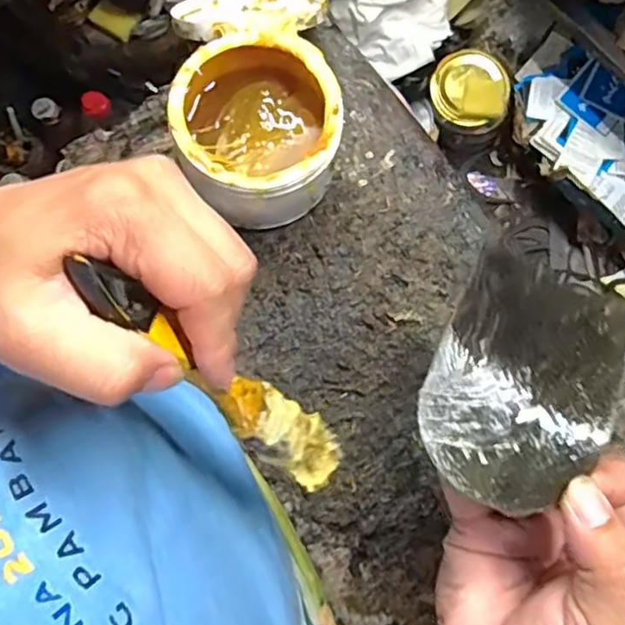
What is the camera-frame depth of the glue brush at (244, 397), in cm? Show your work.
Edges: (66, 256), (335, 471)
Actual span across the view ≈ 14.1 cm
Span in pixels = √((335 - 66)² + (471 - 256)²) = 344 px
Focal length ≈ 640 px
Depth = focal length × actual span / span in pixels = 640 × 14.1 / 344 = 26.2 cm
